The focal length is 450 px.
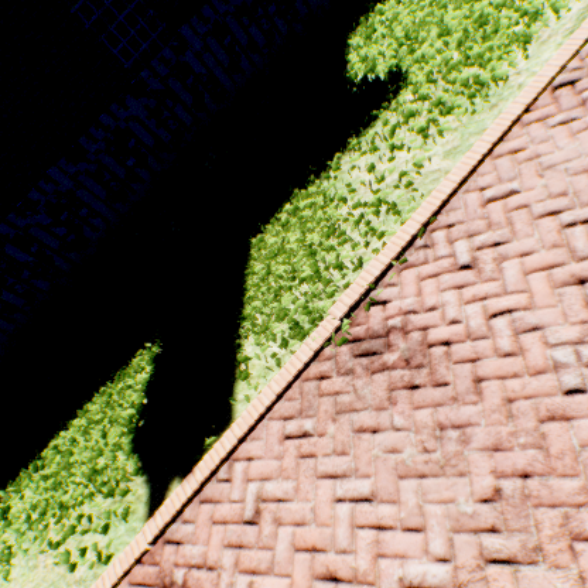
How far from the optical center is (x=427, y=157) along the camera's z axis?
4.64 metres

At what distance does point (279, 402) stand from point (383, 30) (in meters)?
5.14

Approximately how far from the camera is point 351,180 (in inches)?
200

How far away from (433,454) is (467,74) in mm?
4012

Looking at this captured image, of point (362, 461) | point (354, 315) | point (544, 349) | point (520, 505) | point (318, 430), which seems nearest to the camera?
point (520, 505)

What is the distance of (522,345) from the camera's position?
117 inches

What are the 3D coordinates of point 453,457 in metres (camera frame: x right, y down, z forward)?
(1.06, 1.09, 2.82)

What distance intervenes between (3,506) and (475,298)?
17.8 ft

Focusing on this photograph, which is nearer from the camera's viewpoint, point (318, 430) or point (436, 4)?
point (318, 430)

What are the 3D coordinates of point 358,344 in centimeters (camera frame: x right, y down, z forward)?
(56, 44, 380)

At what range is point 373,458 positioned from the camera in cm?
314

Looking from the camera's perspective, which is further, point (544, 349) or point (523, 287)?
point (523, 287)

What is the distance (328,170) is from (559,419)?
12.2ft

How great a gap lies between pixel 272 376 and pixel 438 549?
2.08 metres

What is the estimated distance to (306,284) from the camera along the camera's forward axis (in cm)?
456

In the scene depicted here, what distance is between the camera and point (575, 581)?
210cm

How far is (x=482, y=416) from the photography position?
286cm

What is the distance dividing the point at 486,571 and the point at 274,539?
1.54 meters

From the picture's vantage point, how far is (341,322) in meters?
3.97

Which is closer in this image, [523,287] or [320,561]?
[320,561]

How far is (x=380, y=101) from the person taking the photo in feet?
17.9

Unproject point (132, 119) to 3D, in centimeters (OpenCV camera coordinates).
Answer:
(-222, -242, 691)

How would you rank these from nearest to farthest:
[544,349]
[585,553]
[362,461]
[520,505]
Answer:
[585,553], [520,505], [544,349], [362,461]
